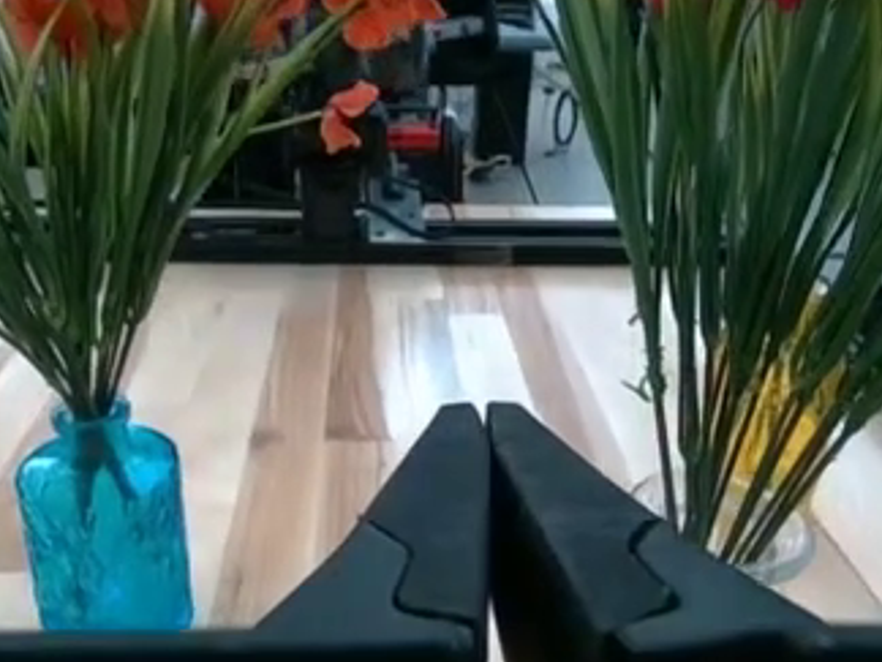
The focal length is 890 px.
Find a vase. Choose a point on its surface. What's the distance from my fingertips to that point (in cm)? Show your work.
Where the fingertips would meet: at (488, 451), depth ≈ 10.9 cm
Vase: at (99, 480), depth ≈ 33.6 cm
Ahead = object depth − fingertip depth = 33.6 − 10.9 = 22.7 cm
Right of the fingertips ≈ -12.6 cm
Down from the fingertips ≈ 5.0 cm
Straight-line distance = √(ahead² + right² + down²) = √(22.7² + (-12.6)² + 5.0²) = 26.4 cm
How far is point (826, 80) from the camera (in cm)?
22.5
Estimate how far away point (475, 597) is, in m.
0.062
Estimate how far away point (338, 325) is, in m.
0.653
